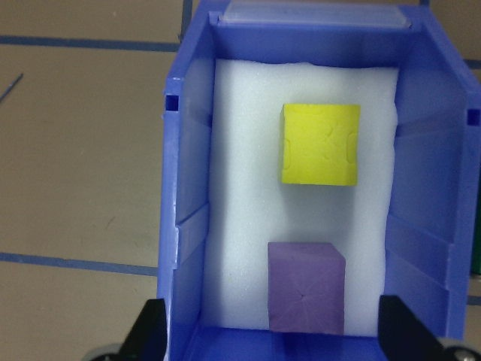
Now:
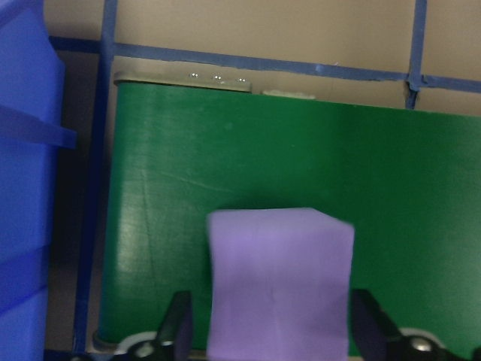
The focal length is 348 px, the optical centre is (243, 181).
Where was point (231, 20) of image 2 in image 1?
out of view
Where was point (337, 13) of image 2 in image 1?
out of view
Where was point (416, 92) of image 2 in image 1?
out of view
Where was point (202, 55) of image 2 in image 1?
out of view
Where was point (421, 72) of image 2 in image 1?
out of view
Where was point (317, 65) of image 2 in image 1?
out of view
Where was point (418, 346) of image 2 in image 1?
on the gripper
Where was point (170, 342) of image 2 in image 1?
on the gripper
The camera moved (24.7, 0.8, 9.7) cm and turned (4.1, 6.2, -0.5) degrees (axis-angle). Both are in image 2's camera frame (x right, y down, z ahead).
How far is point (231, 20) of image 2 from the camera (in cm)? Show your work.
In image 1: out of view, so can't triangulate
Depth ≈ 27.0 cm
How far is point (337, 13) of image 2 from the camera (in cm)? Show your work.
In image 1: out of view, so can't triangulate
Depth ≈ 27.4 cm
